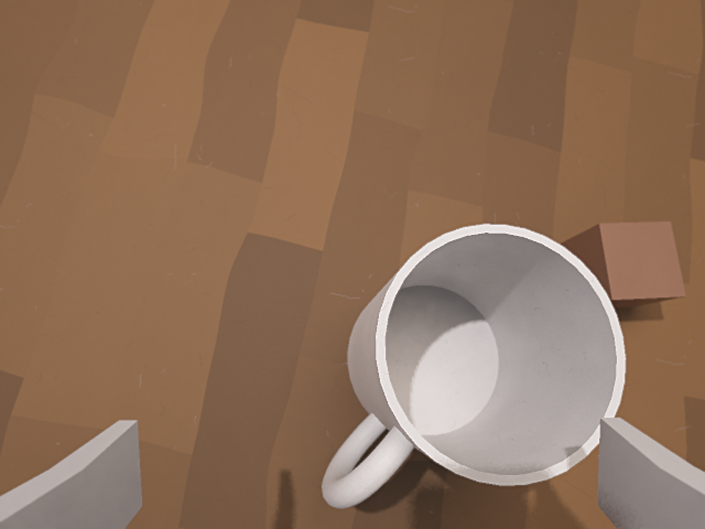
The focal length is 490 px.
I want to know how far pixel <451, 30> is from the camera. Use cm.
31.1 cm.
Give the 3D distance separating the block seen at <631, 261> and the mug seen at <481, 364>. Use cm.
9.1 cm.
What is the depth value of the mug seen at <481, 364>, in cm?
26.2 cm.
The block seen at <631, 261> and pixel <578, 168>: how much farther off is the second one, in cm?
5.3 cm.
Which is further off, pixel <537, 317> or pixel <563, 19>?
Pixel <563, 19>.
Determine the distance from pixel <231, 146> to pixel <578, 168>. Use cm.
20.7 cm.
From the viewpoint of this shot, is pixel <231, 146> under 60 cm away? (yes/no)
Yes.
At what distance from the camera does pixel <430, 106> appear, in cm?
29.8 cm.
